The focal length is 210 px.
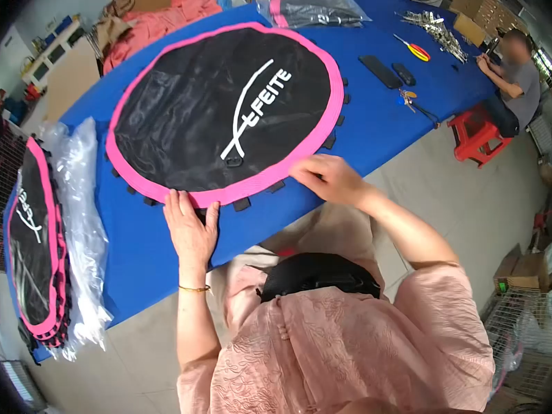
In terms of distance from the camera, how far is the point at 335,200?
0.36 meters

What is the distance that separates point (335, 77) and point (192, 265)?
23.79 inches

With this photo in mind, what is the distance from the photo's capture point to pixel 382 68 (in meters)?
0.54

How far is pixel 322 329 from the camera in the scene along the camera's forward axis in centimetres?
22.5

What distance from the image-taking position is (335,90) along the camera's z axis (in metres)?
0.50

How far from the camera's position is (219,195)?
17.14 inches

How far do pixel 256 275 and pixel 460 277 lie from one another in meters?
0.46

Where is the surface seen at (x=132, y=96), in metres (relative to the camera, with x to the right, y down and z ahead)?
(-0.489, -0.371, 0.525)

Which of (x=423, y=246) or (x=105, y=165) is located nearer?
(x=423, y=246)

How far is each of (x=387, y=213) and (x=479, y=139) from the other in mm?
1904

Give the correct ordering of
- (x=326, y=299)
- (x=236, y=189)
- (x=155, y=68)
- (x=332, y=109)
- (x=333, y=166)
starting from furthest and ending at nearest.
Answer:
1. (x=155, y=68)
2. (x=332, y=109)
3. (x=236, y=189)
4. (x=333, y=166)
5. (x=326, y=299)

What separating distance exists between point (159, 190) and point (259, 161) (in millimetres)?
245

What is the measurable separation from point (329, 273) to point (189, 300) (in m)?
0.28

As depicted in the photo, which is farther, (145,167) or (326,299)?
(145,167)

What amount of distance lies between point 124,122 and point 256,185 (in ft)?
1.58

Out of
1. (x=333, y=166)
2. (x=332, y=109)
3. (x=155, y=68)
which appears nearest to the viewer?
(x=333, y=166)

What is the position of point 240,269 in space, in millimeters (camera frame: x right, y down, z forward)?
(-94, 167, 542)

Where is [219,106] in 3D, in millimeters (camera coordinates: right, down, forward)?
(-151, -263, 502)

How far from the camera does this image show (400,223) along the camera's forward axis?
0.32m

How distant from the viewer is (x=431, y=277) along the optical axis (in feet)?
0.84

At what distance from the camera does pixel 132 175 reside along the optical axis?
0.45 m

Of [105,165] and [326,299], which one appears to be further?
[105,165]

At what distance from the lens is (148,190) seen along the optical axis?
1.456 feet
